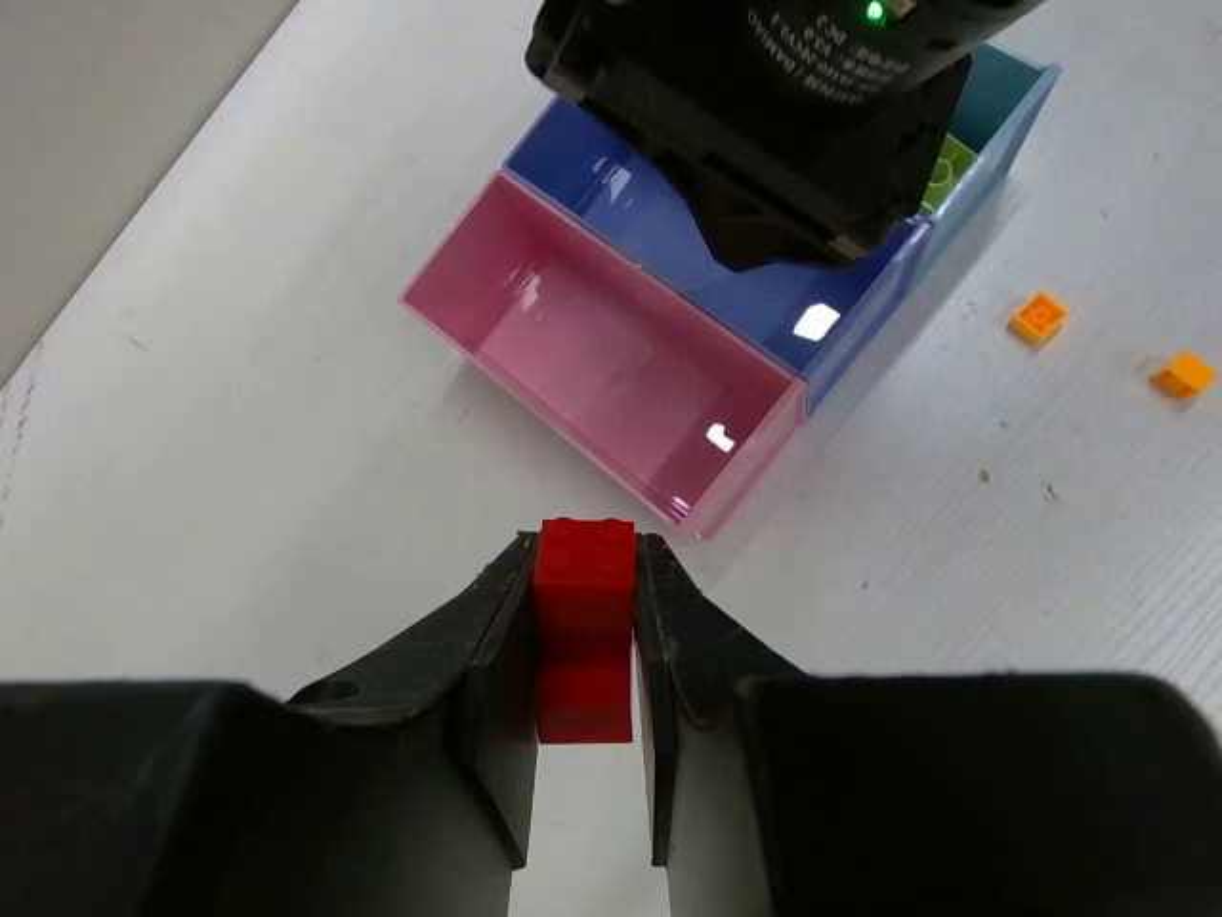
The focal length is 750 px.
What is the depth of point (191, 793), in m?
0.031
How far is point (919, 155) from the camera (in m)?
0.181
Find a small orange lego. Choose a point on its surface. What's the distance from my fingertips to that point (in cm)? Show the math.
Where the fingertips would meet: pixel (586, 551), depth ≈ 14.9 cm
Small orange lego: pixel (1041, 316), depth ≈ 32.5 cm
Forward = object depth - fingertip depth = 32.5 - 14.9 = 17.6 cm
Right of the fingertips ≈ 19.2 cm
Down from the fingertips ≈ -8.3 cm
Straight-line distance = √(forward² + right² + down²) = √(17.6² + 19.2² + (-8.3)²) = 27.3 cm
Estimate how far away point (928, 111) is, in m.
0.180
